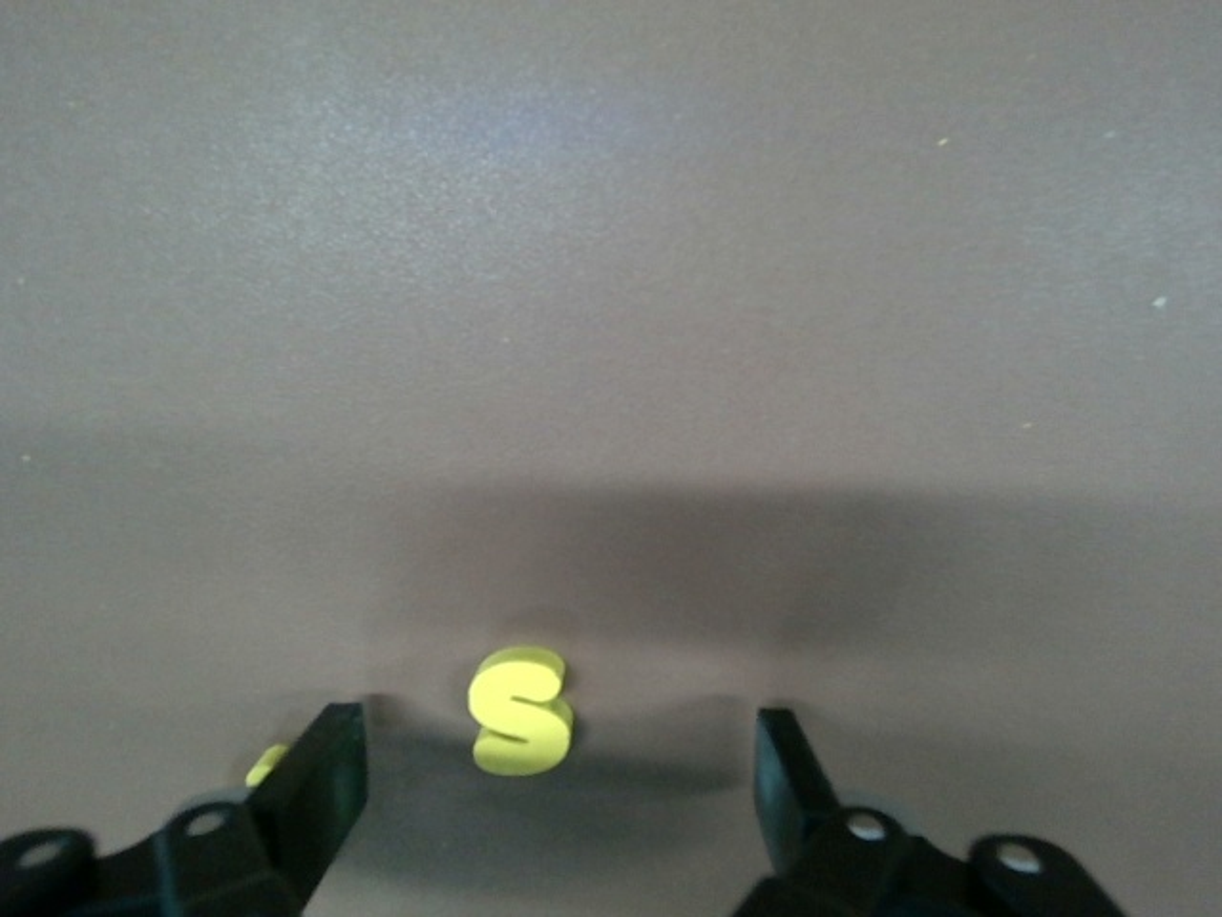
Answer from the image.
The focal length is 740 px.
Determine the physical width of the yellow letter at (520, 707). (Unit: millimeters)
20 millimeters

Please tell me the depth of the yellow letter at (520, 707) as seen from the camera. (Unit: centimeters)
15 centimeters

